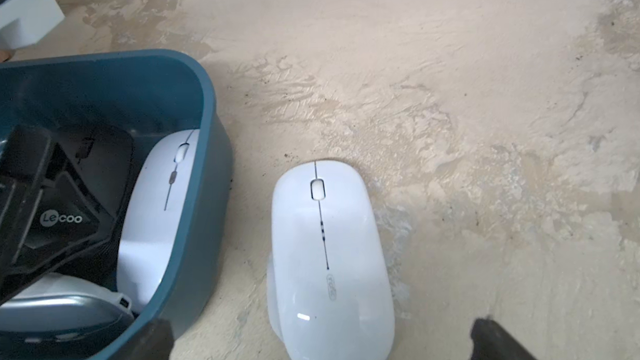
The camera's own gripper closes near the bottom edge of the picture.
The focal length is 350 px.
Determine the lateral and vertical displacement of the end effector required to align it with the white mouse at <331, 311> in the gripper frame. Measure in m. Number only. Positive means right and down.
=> 0.004, 0.053
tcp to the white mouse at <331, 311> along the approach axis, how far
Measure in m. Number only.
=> 0.053
